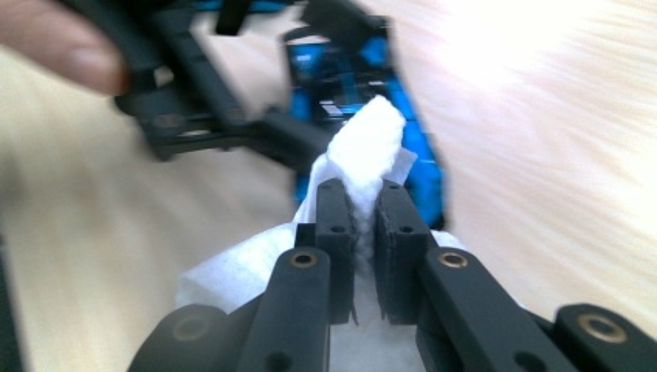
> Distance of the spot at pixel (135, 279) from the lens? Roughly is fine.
About 16 centimetres.
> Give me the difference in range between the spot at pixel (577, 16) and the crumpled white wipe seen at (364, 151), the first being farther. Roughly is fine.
Roughly 15 centimetres farther from the camera.
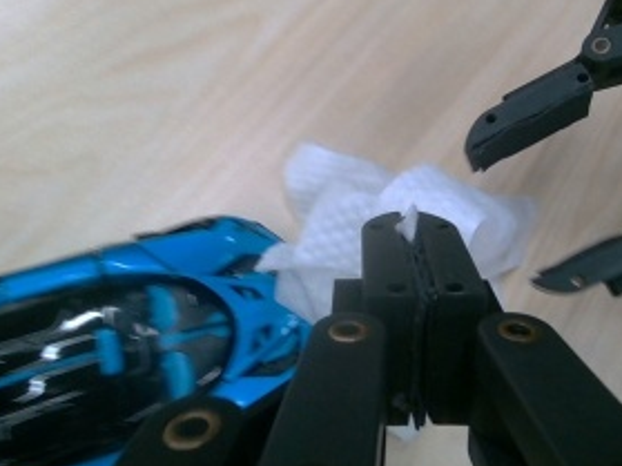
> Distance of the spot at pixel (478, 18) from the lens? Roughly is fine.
About 24 centimetres.
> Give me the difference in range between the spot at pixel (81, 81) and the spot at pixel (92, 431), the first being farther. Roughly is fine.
Roughly 6 centimetres farther from the camera.
